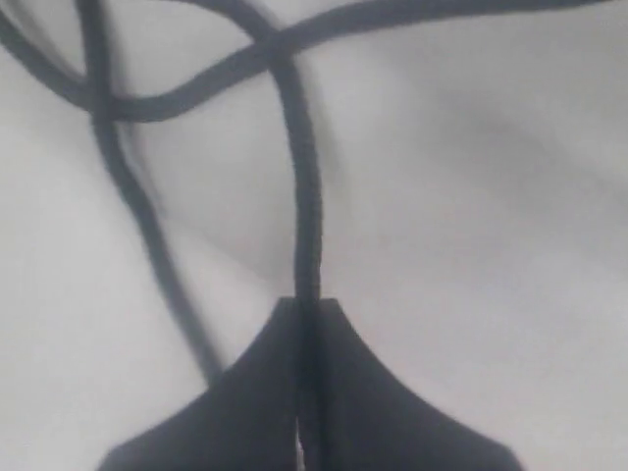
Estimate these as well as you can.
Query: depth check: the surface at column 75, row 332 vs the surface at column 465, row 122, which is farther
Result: surface at column 75, row 332
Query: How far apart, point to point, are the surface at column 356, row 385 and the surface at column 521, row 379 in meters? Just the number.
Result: 0.090
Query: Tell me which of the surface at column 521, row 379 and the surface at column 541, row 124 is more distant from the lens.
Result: surface at column 521, row 379
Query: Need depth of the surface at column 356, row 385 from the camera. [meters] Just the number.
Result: 0.077
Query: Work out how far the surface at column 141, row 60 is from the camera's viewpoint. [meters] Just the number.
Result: 0.142
